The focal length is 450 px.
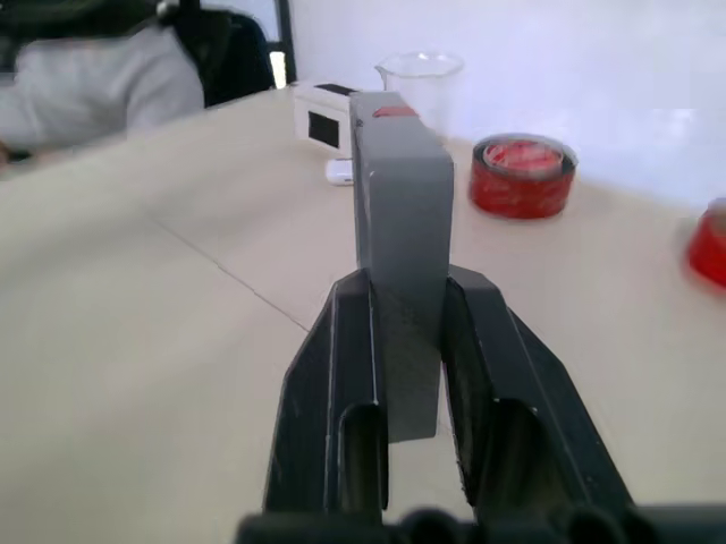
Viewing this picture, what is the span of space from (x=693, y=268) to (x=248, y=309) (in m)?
0.39

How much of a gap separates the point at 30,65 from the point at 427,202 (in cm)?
110.7

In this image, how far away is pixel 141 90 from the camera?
2.888 ft

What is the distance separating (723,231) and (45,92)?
1109 mm

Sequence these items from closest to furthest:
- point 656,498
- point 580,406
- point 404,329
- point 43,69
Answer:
point 580,406 → point 404,329 → point 656,498 → point 43,69

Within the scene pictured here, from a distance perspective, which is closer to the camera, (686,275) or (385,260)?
(385,260)

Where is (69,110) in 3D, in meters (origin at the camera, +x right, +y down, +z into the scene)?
(-0.591, -0.319, 0.883)

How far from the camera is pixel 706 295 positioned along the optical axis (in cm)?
36.6

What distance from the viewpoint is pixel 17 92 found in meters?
0.88

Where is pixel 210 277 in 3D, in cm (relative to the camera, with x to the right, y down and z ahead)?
(-13.6, 0.8, 39.5)

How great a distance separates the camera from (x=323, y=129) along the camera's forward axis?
583mm

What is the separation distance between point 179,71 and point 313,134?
1.619ft

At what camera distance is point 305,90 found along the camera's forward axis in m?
0.58

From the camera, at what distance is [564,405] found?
0.202ft

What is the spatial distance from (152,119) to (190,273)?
0.64 metres

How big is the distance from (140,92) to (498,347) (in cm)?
100.8

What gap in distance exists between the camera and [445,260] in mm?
81

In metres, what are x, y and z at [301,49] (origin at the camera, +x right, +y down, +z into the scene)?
(-0.142, -0.509, 1.021)

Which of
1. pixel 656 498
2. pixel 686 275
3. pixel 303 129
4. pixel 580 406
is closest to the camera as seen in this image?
pixel 580 406

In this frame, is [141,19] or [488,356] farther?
[141,19]

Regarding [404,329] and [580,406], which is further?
[404,329]

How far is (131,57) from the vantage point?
869mm

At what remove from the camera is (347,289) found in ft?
0.26
